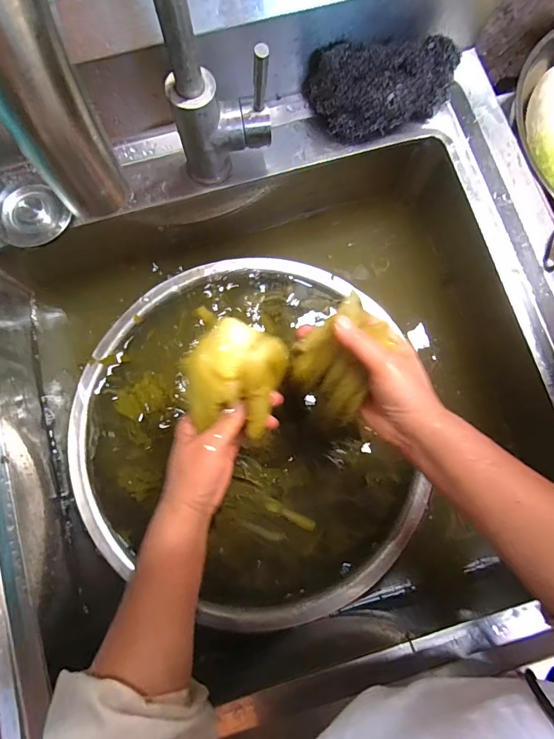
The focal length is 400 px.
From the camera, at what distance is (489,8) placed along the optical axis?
0.439 metres

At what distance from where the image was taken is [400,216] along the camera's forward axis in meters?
0.580

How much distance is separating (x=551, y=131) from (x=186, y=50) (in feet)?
1.558

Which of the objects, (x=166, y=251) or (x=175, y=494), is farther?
(x=166, y=251)

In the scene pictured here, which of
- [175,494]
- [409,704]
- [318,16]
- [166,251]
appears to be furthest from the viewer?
[166,251]

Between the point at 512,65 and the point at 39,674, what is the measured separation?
3.066ft

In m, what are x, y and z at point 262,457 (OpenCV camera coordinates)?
(-0.018, 0.112, 0.506)

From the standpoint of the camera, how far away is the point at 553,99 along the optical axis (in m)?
0.522

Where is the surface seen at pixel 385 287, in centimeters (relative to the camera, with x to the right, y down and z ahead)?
(17.3, -13.0, 63.2)

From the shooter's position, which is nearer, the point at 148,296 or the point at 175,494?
the point at 175,494

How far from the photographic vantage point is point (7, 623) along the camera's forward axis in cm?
37.2

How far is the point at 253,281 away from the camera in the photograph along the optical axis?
54.7 cm

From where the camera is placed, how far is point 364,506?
0.505 m

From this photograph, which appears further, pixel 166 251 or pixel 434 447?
pixel 166 251

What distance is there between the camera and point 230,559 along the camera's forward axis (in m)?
0.488

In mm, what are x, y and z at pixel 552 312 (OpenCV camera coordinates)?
(294, -61, 425)

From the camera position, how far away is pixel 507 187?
449 mm

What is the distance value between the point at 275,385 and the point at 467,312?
1.104 feet

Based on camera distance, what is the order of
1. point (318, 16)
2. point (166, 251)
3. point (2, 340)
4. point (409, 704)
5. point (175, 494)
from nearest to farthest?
point (409, 704) < point (175, 494) < point (318, 16) < point (2, 340) < point (166, 251)

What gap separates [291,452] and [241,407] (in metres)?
0.185

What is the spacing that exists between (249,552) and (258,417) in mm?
238

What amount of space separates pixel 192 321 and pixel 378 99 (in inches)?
13.05

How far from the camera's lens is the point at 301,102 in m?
0.462
